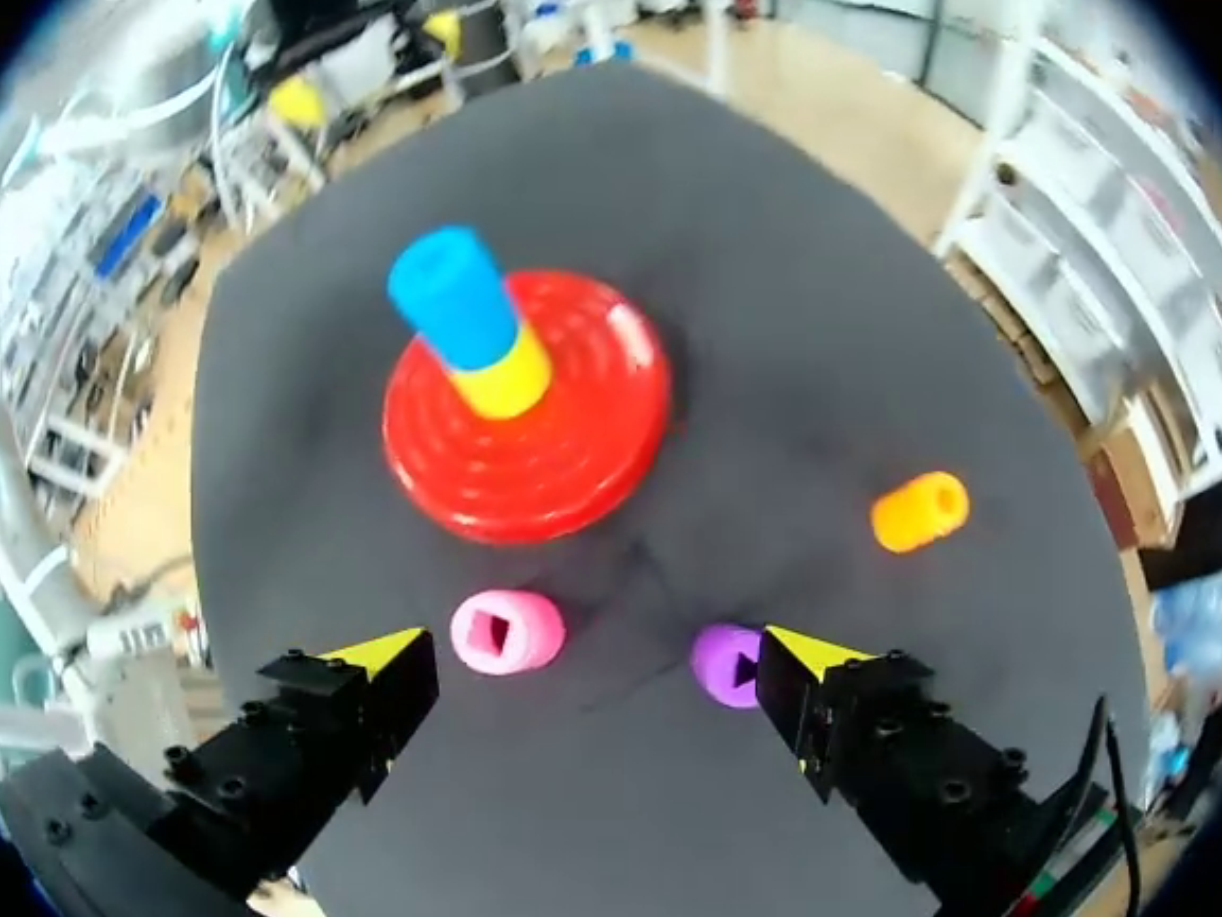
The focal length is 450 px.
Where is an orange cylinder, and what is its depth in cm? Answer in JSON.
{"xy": [921, 512], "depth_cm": 17.1}
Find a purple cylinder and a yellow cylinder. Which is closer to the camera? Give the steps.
Purple cylinder: at (718, 650), depth ≈ 16.3 cm
Yellow cylinder: at (505, 387), depth ≈ 20.7 cm
Depths: 16.3 < 20.7
Closer: purple cylinder
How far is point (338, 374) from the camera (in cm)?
29.0
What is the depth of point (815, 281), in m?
0.264
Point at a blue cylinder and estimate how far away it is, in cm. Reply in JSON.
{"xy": [446, 285], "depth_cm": 14.3}
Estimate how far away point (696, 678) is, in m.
0.199
